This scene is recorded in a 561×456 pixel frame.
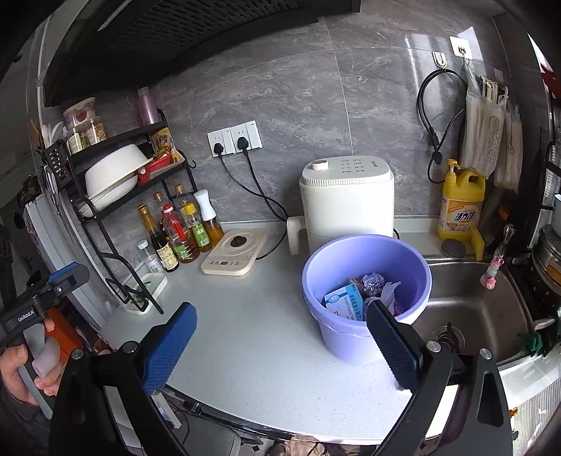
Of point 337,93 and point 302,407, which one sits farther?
point 337,93

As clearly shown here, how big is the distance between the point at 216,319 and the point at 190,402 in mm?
229

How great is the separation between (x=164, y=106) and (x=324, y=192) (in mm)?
665

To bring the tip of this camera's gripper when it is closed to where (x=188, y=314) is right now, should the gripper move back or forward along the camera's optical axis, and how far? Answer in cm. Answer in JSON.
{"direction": "back", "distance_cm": 3.1}

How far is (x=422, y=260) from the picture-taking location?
27.6 centimetres

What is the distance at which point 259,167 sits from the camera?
0.643 meters

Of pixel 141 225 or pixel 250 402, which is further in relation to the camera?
pixel 141 225

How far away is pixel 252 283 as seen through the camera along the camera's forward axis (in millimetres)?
570

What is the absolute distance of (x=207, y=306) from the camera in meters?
0.525

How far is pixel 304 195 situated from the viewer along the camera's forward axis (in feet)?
1.402

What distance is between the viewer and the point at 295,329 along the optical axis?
0.420 m

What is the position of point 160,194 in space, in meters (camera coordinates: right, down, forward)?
(-0.438, -0.168, 0.685)

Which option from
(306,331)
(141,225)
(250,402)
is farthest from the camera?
(141,225)

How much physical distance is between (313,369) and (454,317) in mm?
478

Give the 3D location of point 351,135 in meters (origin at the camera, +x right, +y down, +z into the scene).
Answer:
(0.194, -0.284, 0.512)

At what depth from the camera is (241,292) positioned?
0.551m

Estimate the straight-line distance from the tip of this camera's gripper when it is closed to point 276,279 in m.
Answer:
0.441

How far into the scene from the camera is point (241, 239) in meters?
0.703

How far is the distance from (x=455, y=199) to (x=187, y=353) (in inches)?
30.60

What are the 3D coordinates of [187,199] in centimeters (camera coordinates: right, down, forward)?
(-33.0, -14.8, 71.0)

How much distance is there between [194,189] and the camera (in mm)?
732

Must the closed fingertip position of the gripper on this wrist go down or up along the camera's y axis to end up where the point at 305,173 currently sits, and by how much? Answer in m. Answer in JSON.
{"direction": "up", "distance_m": 0.179}

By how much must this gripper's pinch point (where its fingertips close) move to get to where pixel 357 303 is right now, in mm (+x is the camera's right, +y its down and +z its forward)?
(124, 66, 193)

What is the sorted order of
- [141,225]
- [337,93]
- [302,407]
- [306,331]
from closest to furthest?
[302,407] → [306,331] → [337,93] → [141,225]

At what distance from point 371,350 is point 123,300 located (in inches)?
26.84

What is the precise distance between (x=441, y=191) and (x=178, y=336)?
70.3 centimetres

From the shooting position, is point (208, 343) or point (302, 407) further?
point (208, 343)
